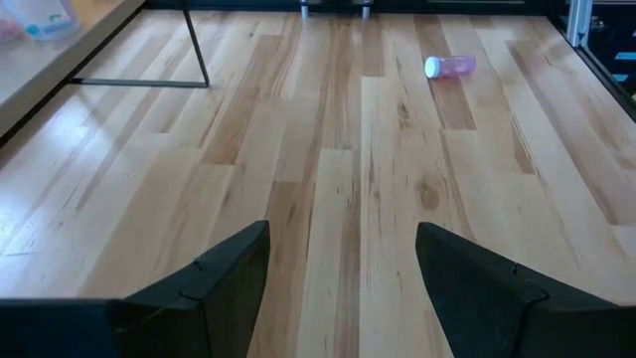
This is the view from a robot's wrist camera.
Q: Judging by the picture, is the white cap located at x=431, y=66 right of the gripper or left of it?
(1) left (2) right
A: (2) right
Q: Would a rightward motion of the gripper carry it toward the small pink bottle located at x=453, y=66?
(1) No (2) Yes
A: (2) Yes
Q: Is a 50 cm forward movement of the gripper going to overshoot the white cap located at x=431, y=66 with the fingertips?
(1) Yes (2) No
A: (1) Yes
